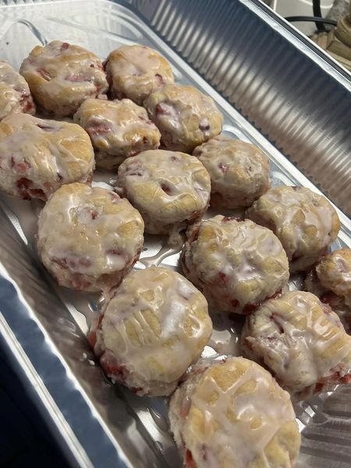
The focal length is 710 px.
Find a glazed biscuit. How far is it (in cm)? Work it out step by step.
Pixel: (233, 418)
Edge pixels: (171, 399), (299, 437)
Apparent size = √((299 - 171)² + (437 - 399)²) = 134 px
Physical size ≈ 6.8 cm
Distance from the camera = focal length × physical size / apparent size = 710 × 6.8 / 134 = 36.0 cm
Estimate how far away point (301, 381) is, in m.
0.403
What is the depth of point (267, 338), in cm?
41.0
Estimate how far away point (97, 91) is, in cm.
50.5
